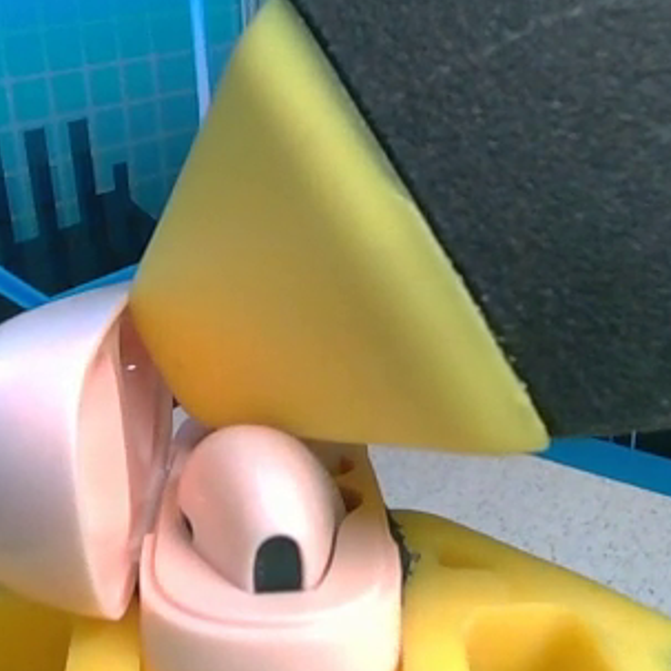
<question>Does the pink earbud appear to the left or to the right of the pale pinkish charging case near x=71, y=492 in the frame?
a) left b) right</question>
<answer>b) right</answer>
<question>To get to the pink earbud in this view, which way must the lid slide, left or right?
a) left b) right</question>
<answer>b) right</answer>
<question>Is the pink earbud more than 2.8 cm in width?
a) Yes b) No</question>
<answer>b) No</answer>
